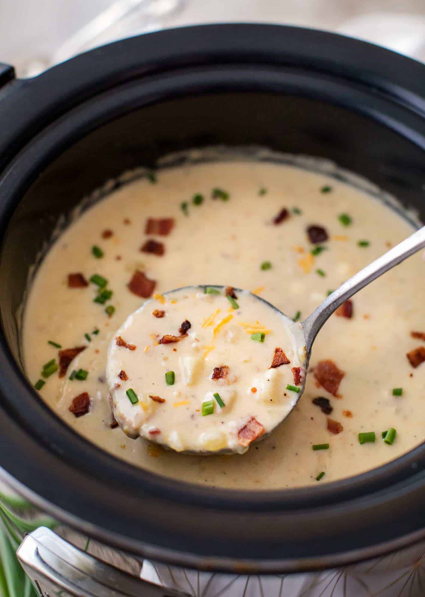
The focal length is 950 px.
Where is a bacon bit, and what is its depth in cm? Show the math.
Position in the image: (328, 375)
Edges: (317, 363), (338, 387)
Size in the image = √((338 − 317)² + (387 − 363)²) = 32 px
Real size ≈ 1.5 cm
Distance from the camera = focal length × real size ÷ size in the image = 950 × 1.5 ÷ 32 = 44.5 cm
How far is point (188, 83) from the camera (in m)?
0.487
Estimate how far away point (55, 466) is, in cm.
35.4
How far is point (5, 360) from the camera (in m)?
0.388
